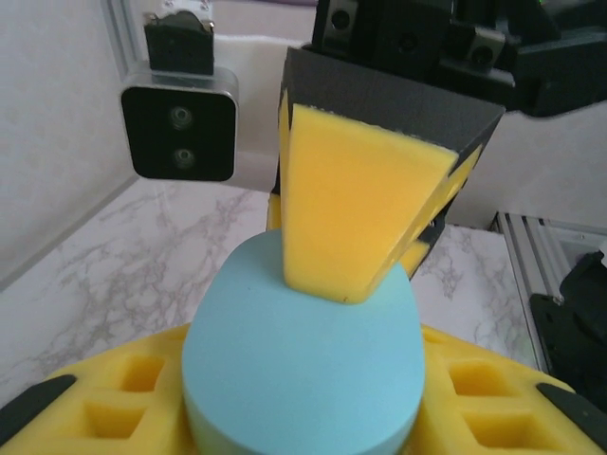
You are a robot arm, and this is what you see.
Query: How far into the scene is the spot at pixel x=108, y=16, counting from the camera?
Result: Approximately 634 mm
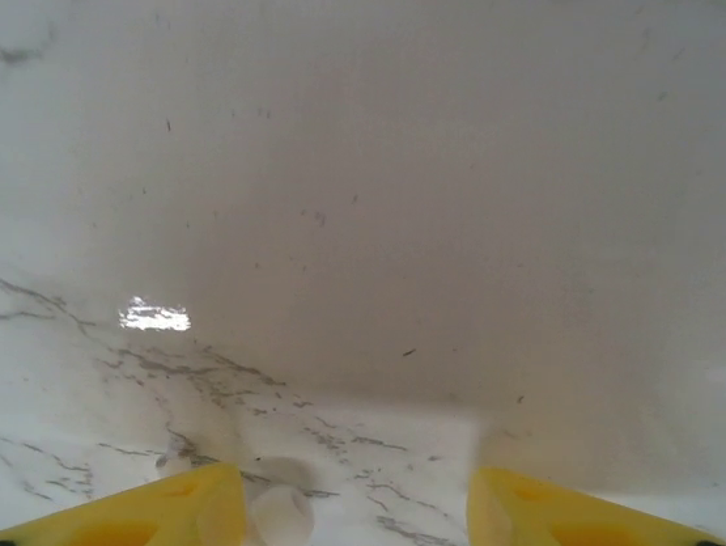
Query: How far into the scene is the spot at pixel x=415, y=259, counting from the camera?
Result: Approximately 78 mm
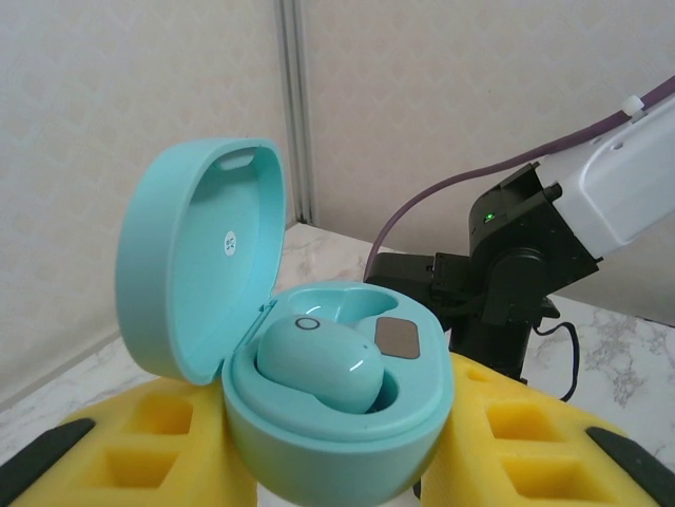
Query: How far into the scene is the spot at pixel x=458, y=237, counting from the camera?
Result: Approximately 758 mm
